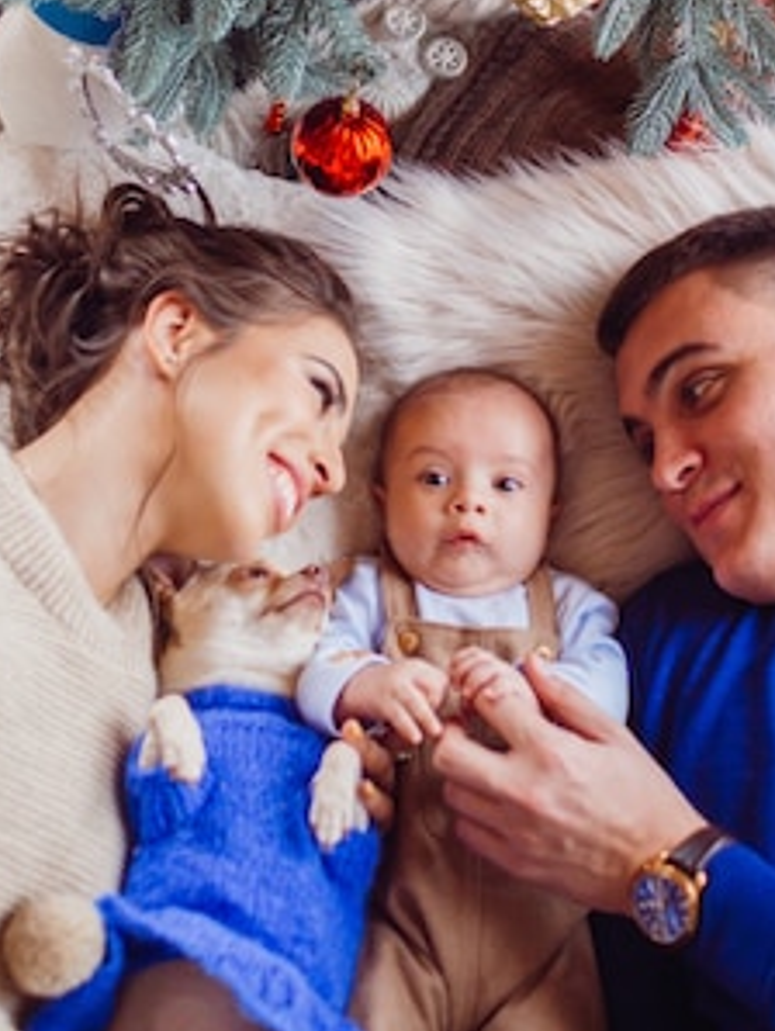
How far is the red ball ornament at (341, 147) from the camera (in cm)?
170.8
